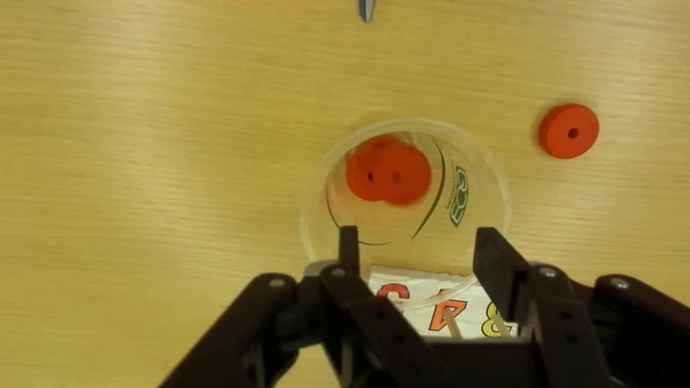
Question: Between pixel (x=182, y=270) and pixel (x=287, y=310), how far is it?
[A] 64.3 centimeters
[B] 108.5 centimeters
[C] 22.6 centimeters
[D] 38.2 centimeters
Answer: C

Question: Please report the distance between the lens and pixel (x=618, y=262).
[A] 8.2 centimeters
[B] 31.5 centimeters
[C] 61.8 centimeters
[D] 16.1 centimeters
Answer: B

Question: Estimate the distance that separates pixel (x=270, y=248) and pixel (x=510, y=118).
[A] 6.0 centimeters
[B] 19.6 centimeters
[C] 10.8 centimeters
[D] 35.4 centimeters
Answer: B

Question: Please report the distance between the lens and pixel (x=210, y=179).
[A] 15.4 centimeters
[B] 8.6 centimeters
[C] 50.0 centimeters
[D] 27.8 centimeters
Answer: D

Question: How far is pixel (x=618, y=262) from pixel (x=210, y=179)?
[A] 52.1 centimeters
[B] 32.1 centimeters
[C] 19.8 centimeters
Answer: B

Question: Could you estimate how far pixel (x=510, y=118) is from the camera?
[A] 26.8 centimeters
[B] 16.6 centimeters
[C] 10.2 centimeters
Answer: A

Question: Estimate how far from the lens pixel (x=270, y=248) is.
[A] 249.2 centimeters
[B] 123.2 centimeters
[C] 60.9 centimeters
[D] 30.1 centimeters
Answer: D

